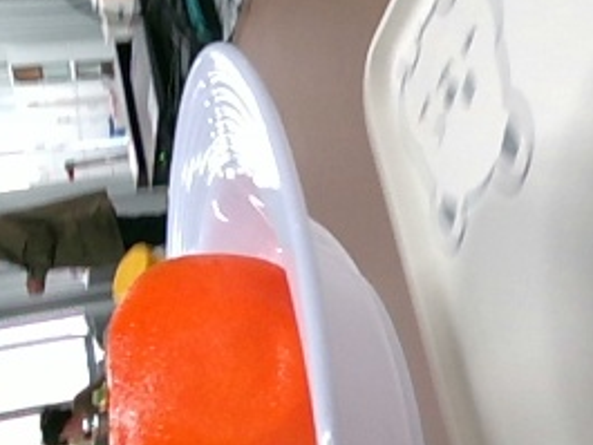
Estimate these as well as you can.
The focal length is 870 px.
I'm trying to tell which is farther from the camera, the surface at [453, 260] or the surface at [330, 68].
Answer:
surface at [330, 68]
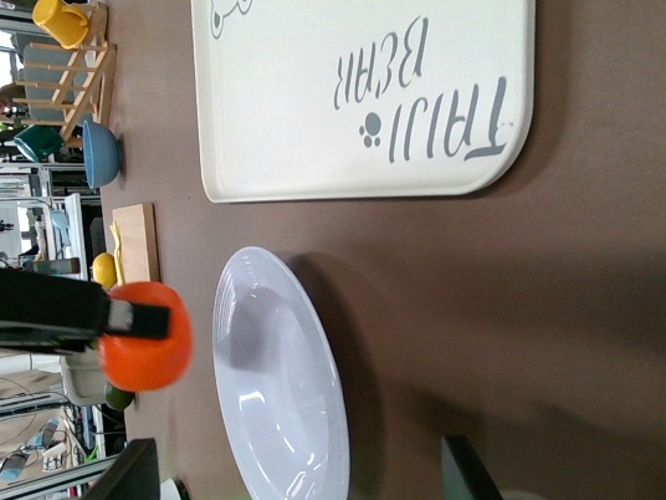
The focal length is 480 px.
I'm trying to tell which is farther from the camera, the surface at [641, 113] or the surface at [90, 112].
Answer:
surface at [90, 112]
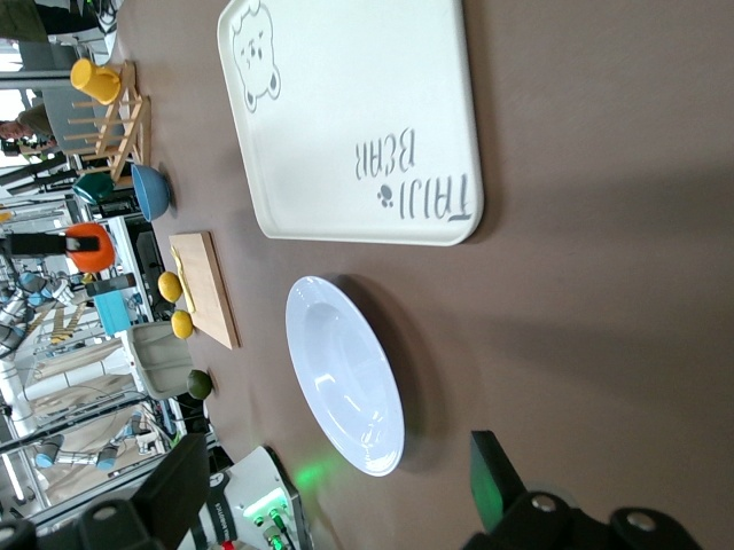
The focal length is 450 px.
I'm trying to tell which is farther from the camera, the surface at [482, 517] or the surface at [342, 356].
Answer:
surface at [342, 356]
